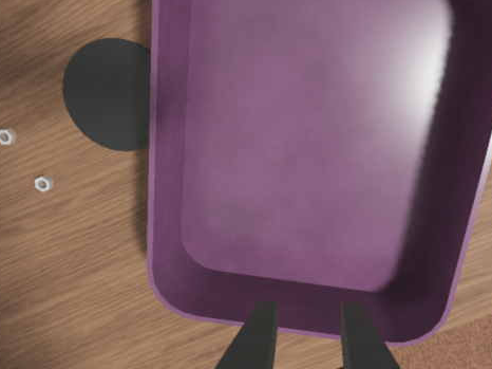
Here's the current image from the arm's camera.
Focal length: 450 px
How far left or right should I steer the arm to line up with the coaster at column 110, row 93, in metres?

From here, 0.172 m to the left.

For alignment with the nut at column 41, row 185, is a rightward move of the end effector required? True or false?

false

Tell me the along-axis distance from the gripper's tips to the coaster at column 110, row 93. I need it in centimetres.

Something like 27.4 cm.

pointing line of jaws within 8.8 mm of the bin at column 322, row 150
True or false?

false

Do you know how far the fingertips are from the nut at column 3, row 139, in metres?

The nut at column 3, row 139 is 0.392 m away.

